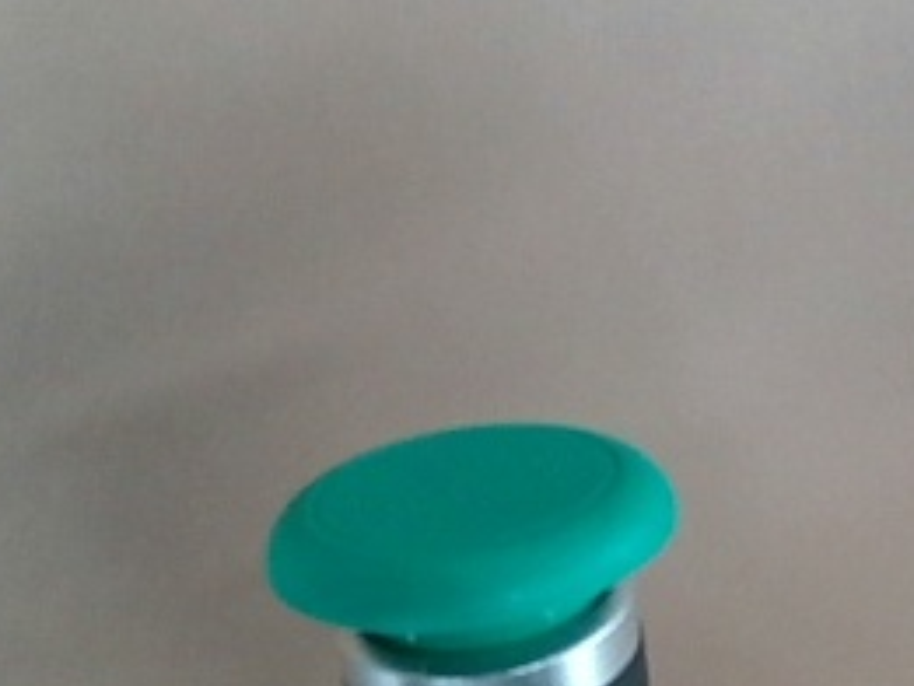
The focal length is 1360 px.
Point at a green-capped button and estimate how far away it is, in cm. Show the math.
Location: (471, 544)
Opposite edges: (315, 615), (640, 452)
Span in the image = sqrt((640 - 315)**2 + (615 - 452)**2) = 364 px
True span ~ 3.6 cm
Depth = focal length * true span / span in the image = 1360 * 3.6 / 364 = 13.5 cm
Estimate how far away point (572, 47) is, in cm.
26.7
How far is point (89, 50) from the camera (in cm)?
25.7
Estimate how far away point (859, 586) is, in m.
0.317
